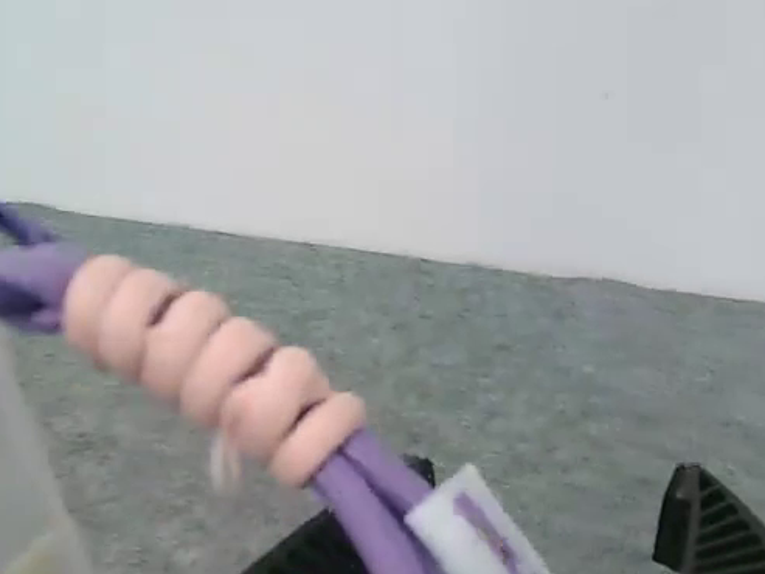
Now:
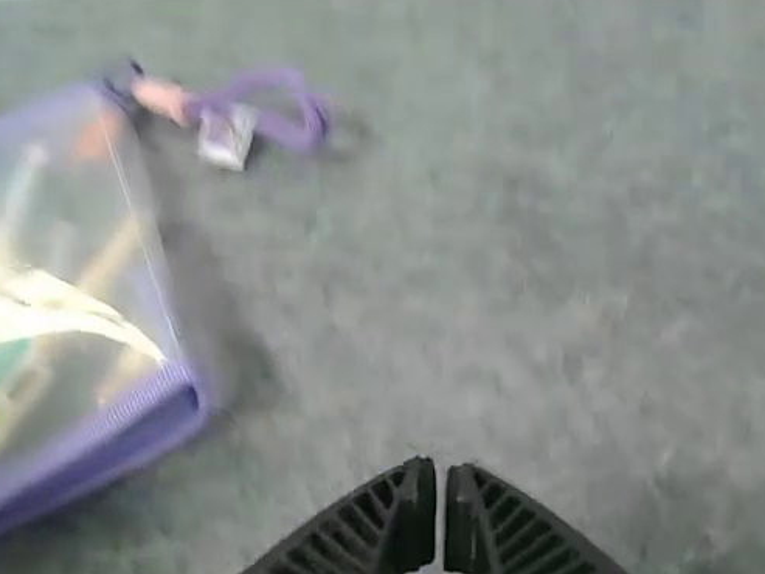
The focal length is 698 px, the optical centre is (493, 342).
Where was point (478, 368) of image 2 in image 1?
out of view
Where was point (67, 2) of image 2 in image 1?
[34, 219]
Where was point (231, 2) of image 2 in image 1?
[189, 246]
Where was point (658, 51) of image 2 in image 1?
[542, 343]
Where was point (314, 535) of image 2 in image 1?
on the gripper
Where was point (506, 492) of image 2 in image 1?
on the gripper
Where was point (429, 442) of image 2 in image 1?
out of view
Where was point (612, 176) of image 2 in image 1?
[497, 441]
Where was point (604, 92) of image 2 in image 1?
[497, 370]
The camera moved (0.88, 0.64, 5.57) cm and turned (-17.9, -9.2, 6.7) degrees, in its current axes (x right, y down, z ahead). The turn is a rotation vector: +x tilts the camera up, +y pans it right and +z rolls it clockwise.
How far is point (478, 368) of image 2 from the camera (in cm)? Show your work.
In image 1: out of view, so can't triangulate
Depth by eye ≈ 25.8 cm
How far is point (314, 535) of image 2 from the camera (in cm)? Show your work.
In image 1: it moves with the camera, so can't triangulate
Depth by eye ≈ 10.1 cm
